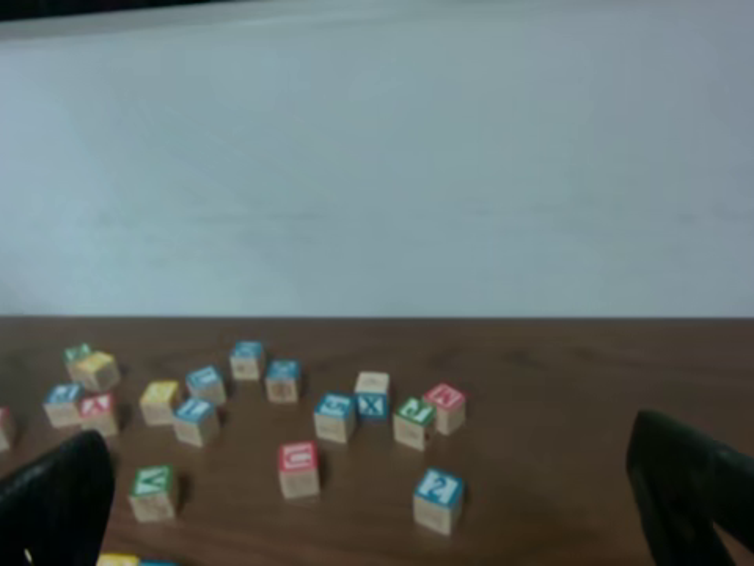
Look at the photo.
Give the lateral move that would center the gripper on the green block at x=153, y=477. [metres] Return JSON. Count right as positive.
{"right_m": -0.167}
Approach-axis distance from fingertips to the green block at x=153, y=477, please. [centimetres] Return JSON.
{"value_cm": 23.6}
